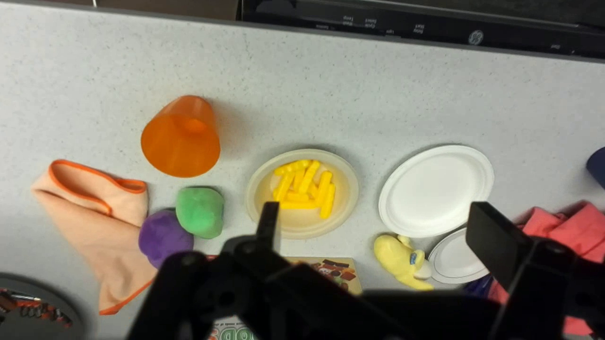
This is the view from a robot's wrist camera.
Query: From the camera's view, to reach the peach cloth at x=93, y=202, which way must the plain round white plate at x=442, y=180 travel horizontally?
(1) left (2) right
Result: (1)
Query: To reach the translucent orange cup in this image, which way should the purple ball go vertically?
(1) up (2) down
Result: (1)
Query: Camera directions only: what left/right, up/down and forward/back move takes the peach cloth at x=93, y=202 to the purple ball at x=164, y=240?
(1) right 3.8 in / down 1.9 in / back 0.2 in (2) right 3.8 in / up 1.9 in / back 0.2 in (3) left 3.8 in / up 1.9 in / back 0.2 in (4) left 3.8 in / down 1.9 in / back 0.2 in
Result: (1)
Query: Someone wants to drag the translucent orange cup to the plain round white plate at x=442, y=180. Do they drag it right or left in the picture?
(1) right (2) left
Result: (1)
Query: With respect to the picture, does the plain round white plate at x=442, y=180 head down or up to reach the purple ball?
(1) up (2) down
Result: (2)
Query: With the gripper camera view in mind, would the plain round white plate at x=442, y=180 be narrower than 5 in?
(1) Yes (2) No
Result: (2)
